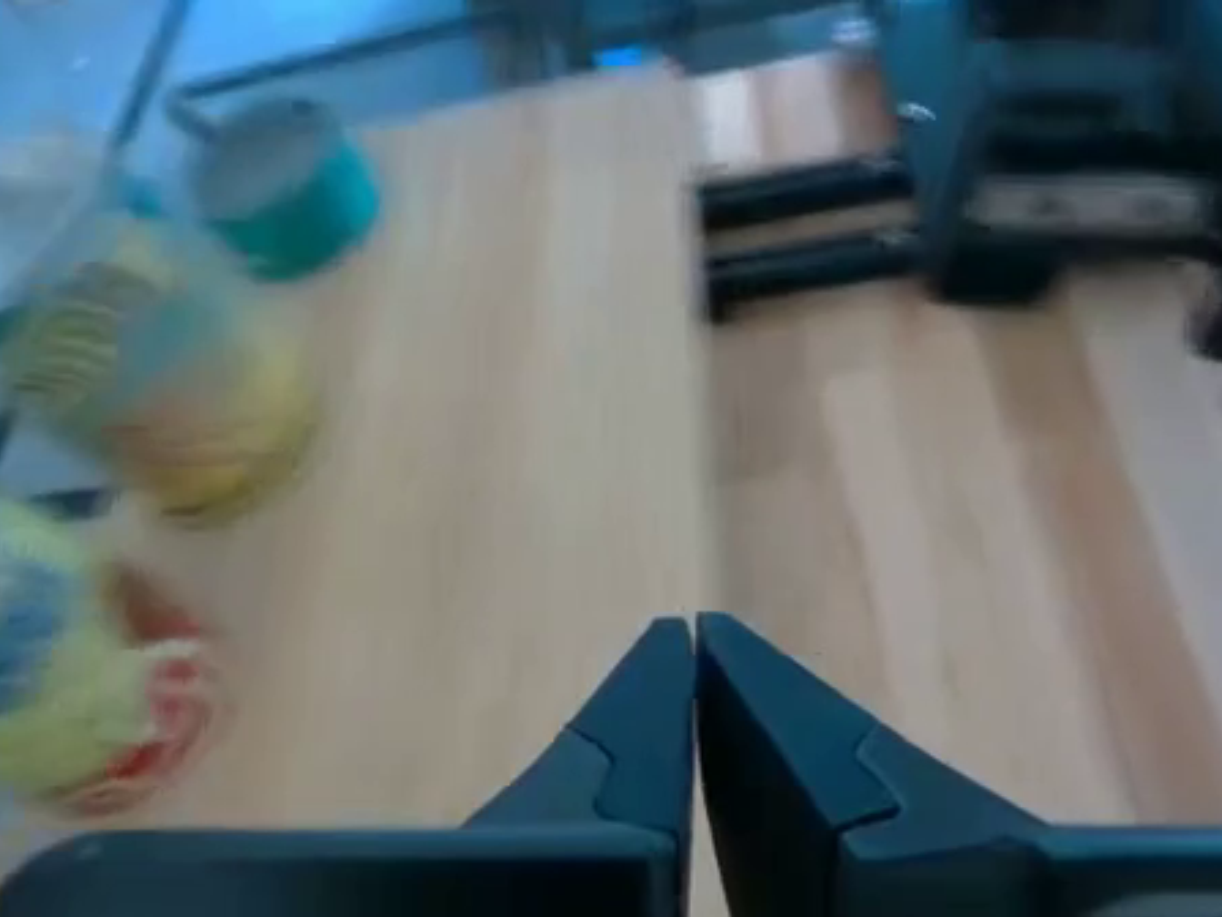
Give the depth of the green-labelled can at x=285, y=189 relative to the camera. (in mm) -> 286 millimetres
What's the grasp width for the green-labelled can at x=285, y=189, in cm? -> 5.5 centimetres
